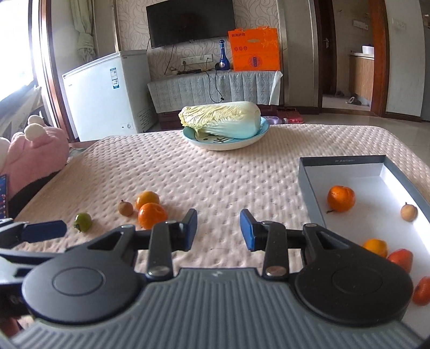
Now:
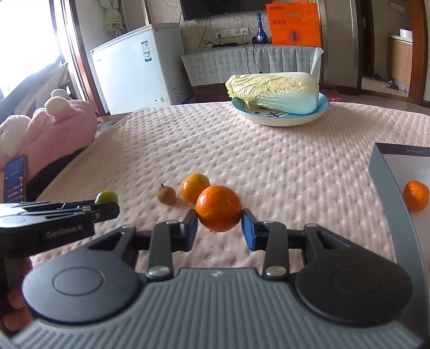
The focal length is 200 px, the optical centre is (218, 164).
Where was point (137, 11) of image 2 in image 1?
[108, 36]
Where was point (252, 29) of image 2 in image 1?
[216, 55]
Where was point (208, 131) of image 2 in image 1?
[162, 157]
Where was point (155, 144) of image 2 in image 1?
[118, 169]
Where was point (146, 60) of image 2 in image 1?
[114, 86]
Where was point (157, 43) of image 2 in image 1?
[125, 70]
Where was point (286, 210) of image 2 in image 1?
[218, 217]
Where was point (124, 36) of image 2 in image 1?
[94, 62]
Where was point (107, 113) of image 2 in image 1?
[77, 139]
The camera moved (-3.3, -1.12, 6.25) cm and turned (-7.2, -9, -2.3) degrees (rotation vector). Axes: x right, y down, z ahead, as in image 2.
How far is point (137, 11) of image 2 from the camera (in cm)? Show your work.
In image 1: (108, 36)
Lens distortion: too large to triangulate
Depth by eye ≈ 169.6 cm
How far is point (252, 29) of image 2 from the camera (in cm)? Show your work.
In image 1: (216, 55)
Lens distortion: too large to triangulate
Depth by eye ≈ 163.0 cm
